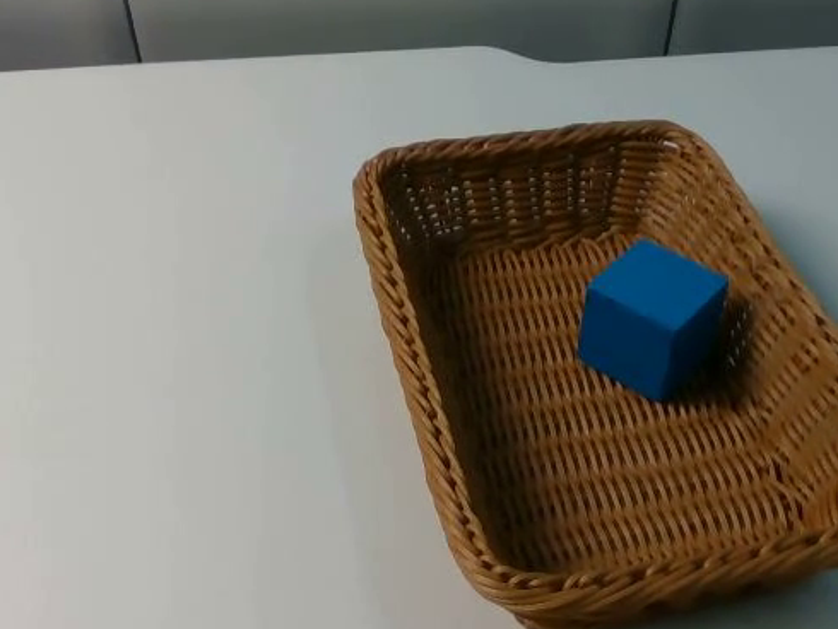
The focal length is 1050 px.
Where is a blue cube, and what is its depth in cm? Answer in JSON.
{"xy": [652, 313], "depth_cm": 49.1}
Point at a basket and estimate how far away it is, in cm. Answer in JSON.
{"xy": [599, 508], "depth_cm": 48.3}
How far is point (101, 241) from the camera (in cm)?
61.4
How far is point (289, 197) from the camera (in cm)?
64.8
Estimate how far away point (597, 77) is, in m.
0.75
